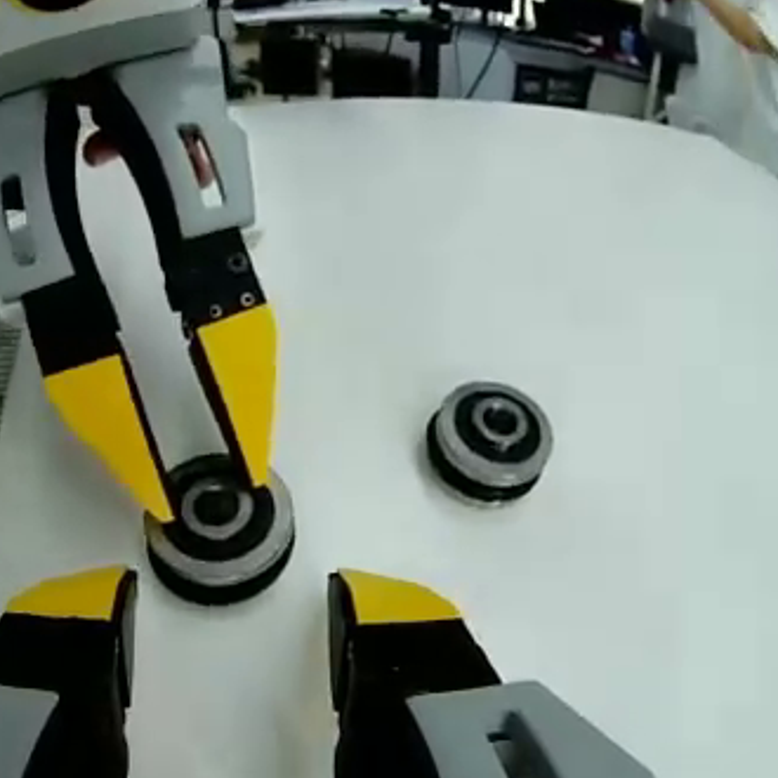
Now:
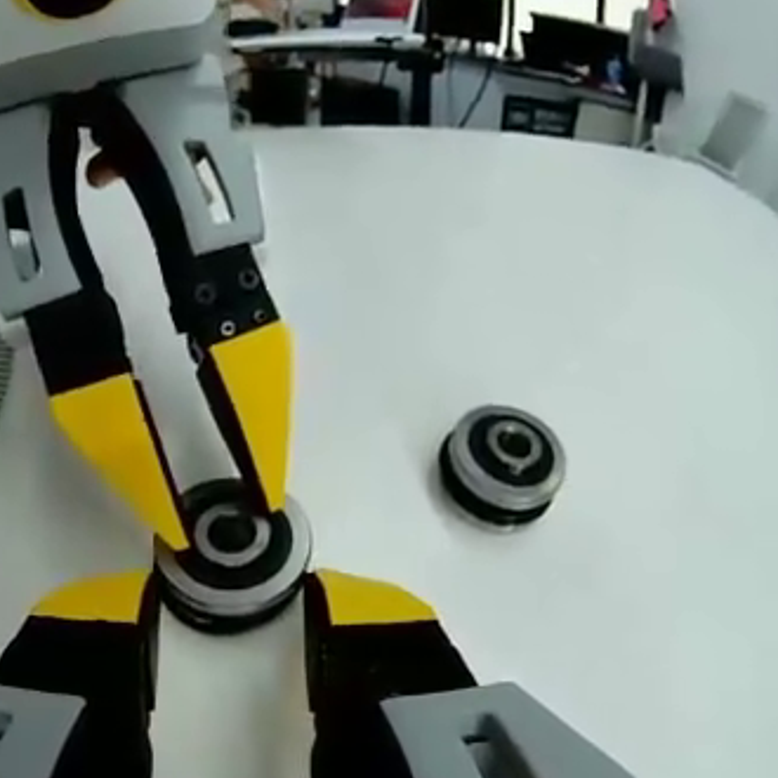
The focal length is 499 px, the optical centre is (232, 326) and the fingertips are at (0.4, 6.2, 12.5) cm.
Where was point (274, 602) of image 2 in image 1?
[256, 572]
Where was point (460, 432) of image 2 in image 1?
[447, 409]
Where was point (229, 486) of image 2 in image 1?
[218, 461]
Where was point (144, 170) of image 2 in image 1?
[140, 153]
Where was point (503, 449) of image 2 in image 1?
[488, 426]
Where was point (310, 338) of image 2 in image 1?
[300, 313]
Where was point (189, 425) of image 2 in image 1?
[181, 403]
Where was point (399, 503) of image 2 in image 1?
[386, 478]
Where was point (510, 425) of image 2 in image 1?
[496, 402]
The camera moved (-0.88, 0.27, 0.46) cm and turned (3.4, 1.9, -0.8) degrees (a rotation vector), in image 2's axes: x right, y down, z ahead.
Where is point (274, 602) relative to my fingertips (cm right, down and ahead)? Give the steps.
Same point in image 1: (256, 572)
Lens distortion: large, but it mostly cancels out here
Without the rotation = (256, 572) rotated by (-3.4, -1.9, 0.8) degrees = (236, 610)
Disparity in x = 236 - 274 = -38 px
Pixels from centre = 236 - 232 = 4 px
Depth = (focal length * move right - pixels from centre * move ahead) / disparity = (499 * (-0.88) - 4 * 0.46) / (-38) = (-439.12 - 1.84) / (-38) = -440.96 / (-38) = 11.6 cm
Right of the camera ≈ 1.1 cm
Down from the camera ≈ 7.2 cm
Offset = (right, down, depth) - fingertips = (1.1, 7.2, 11.6) - (0.4, 6.2, 12.5) = (0.7, 1.0, -0.9) cm
If I closed now, would that point be between the fingertips? maybe
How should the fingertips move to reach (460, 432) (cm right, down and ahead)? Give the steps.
Same point in image 1: (447, 409)
Lens distortion: too large to triangulate
Estimated depth ≈ 14.5 cm
Right of the camera ≈ 7.3 cm
Down from the camera ≈ 3.4 cm
Offset = (right, down, depth) - fingertips = (7.3, 3.4, 14.5) - (0.4, 6.2, 12.5) = (6.9, -2.8, 2.0) cm
If I closed now, would that point be between the fingertips? no
